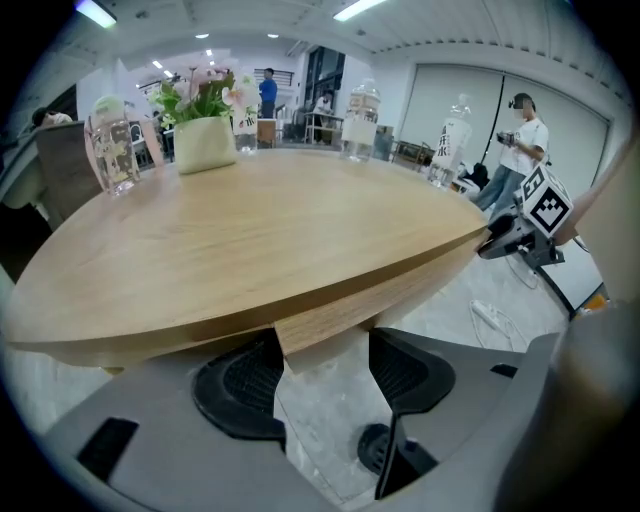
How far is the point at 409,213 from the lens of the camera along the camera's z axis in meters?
0.118

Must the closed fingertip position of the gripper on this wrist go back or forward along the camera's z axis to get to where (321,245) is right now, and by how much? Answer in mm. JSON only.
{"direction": "back", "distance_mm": 39}

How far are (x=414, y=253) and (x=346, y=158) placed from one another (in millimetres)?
345

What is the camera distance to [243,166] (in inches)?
7.38

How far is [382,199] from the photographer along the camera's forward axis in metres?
0.134

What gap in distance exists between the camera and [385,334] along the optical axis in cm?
8.0

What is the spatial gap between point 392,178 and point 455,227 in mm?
155

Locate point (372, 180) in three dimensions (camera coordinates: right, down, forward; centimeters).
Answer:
(6.5, -10.1, 18.8)

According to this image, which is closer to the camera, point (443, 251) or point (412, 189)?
point (443, 251)

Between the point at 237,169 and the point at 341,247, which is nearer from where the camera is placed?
the point at 341,247

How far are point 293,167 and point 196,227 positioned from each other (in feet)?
0.551

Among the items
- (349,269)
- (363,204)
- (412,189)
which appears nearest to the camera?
(349,269)

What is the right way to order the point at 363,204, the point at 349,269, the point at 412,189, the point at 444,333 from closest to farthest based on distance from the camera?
1. the point at 349,269
2. the point at 363,204
3. the point at 412,189
4. the point at 444,333

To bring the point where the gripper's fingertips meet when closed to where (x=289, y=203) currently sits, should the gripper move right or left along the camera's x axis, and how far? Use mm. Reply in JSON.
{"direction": "left", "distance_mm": 32}

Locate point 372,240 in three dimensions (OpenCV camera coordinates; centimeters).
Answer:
(2.6, -0.8, 7.9)

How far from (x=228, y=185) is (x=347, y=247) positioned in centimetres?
13.2

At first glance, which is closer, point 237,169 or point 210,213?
point 210,213

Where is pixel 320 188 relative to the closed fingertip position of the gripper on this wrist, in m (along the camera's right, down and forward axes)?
(-0.011, -0.115, 0.024)

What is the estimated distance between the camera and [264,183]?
5.23 inches

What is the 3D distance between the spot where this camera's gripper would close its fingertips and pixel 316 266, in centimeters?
7.0

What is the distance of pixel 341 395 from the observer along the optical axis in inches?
12.79

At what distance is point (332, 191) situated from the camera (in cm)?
13.2

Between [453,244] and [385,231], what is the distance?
7.2 cm

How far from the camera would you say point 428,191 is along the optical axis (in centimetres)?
21.1

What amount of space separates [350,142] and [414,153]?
307.3cm

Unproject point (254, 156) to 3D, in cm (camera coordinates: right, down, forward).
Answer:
(-14.3, -20.2, 26.3)

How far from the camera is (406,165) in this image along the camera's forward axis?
8.107ft
